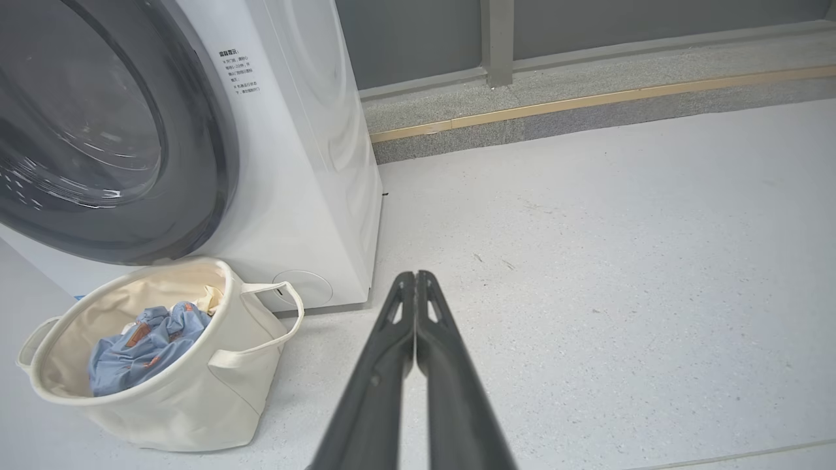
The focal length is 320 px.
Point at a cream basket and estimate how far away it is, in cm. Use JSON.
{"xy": [182, 404], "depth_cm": 39.5}
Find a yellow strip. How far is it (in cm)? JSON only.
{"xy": [588, 100], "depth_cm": 101.9}
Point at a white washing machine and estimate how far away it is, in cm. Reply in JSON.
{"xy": [307, 195], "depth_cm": 47.7}
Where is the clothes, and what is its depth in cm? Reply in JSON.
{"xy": [140, 349], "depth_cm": 42.8}
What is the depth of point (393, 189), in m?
1.001
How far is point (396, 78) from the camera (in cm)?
125.9
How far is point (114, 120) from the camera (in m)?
0.432
